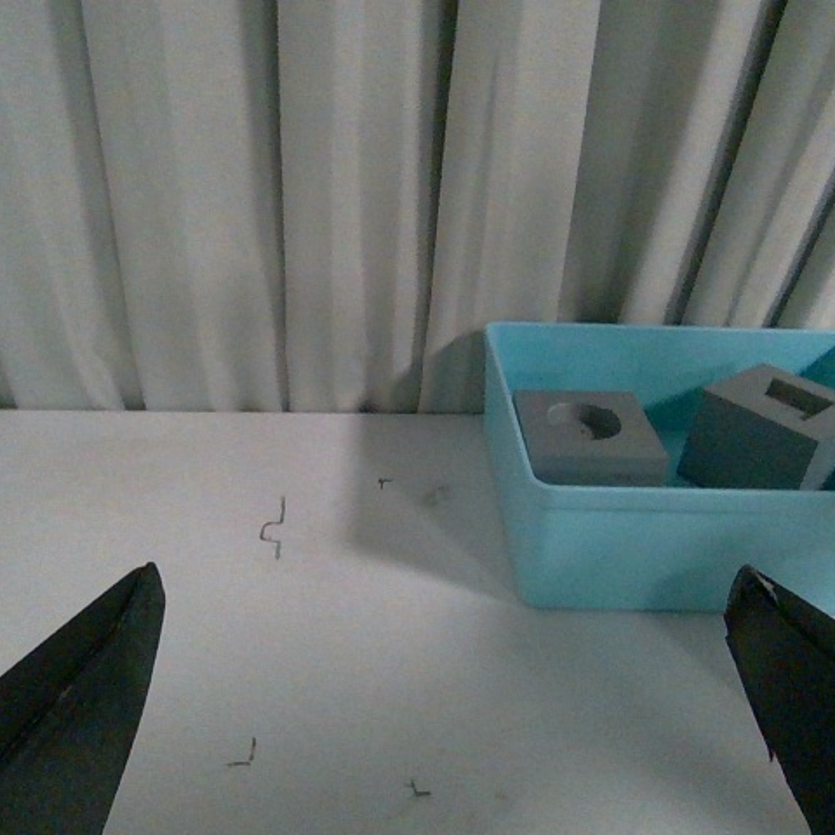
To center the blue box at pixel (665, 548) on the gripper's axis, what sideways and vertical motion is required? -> Right: 0.167 m; down: 0.197 m.
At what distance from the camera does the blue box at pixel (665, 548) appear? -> 0.409 m.
